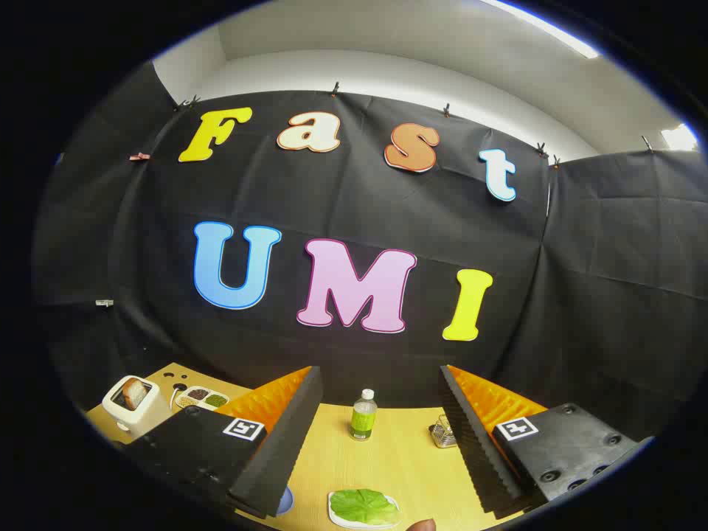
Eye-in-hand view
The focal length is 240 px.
1. Along the viewing direction, how far away is the green bottle at (363,416)? Answer in inches. Use a full sentence.
By my estimate, the green bottle at (363,416) is 13.3 inches from the camera.
2. Along the viewing direction, how far away is the point at (259,241)? Answer in inches. Use a full sentence.
By my estimate, the point at (259,241) is 21.4 inches from the camera.
3. Along the viewing direction, how far away is the point at (251,167)? Answer in inches. Use a full sentence.
By my estimate, the point at (251,167) is 21.4 inches from the camera.
4. Along the viewing direction, how far away is the point at (332,115)? Answer in inches. Use a full sentence.
By my estimate, the point at (332,115) is 21.2 inches from the camera.
